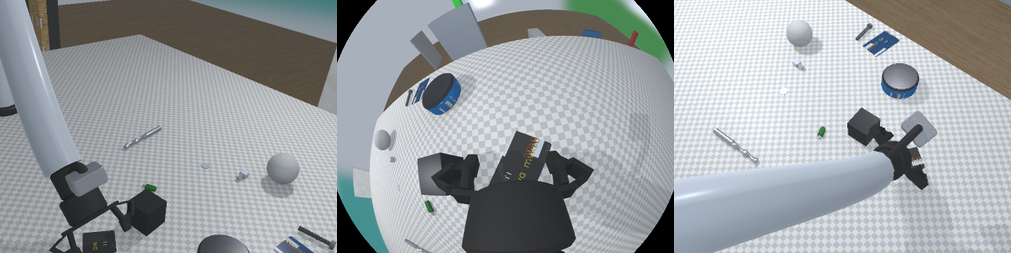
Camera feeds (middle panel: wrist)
Between the plug at column 429, row 208 and pixel column 460, row 49, the distance is 192.2 centimeters.
The cube at column 431, row 168 is at a depth of 10.5 centimeters.
In camera coordinates, the card at column 522, row 159 has a depth of 13.5 centimeters.
